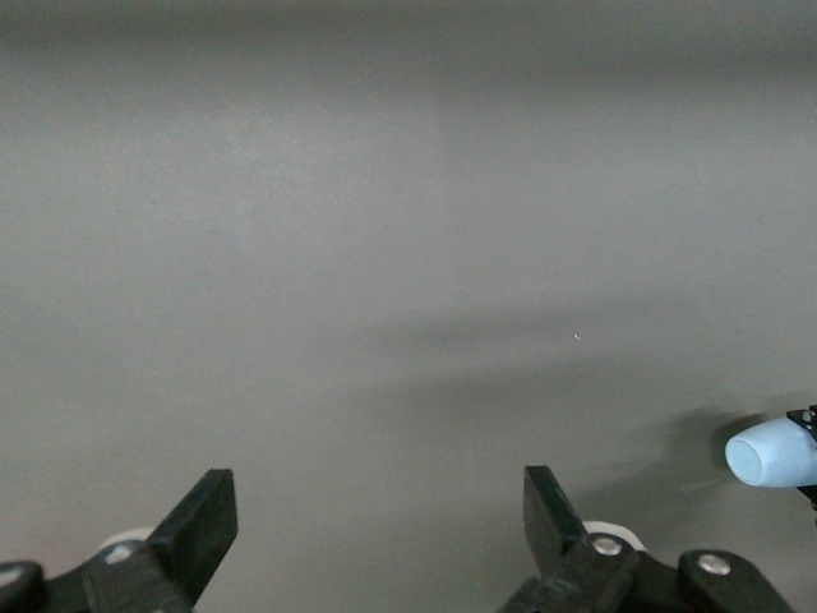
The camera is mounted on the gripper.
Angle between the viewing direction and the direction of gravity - 10 degrees
